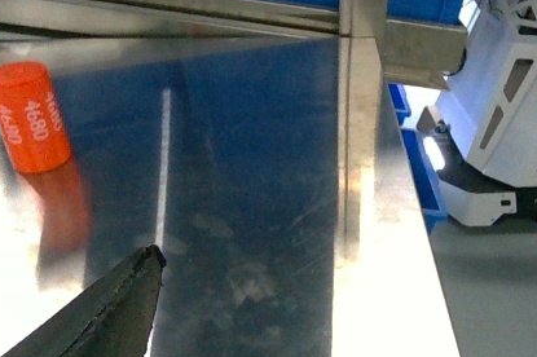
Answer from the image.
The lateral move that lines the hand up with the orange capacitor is 0.25 m left.
